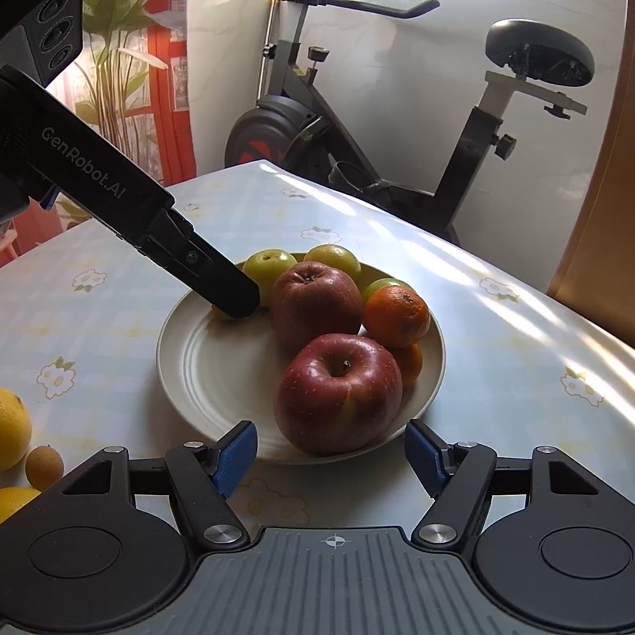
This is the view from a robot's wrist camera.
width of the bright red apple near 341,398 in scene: 6.1 cm
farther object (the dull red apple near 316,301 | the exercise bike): the exercise bike
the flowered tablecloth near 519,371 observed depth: 26.7 cm
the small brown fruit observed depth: 16.1 cm
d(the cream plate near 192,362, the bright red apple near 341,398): 13.1 cm
